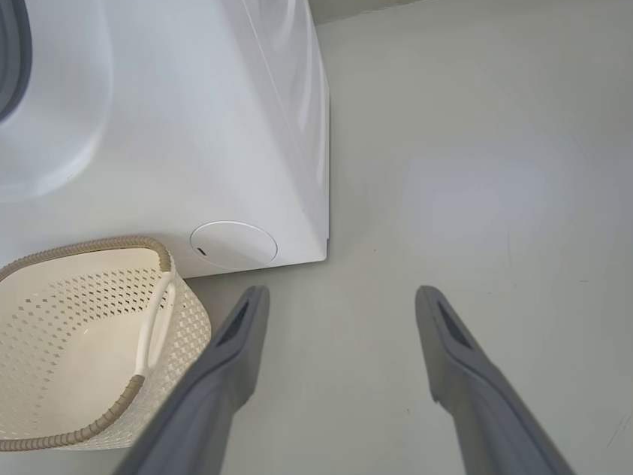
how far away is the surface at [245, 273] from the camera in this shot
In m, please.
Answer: 0.508 meters
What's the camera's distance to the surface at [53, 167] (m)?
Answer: 0.369 meters
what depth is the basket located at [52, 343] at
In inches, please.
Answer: 19.6 inches
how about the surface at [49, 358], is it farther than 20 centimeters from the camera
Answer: yes
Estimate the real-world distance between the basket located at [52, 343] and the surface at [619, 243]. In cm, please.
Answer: 72.2 centimeters
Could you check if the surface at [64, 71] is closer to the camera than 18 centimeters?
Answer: no
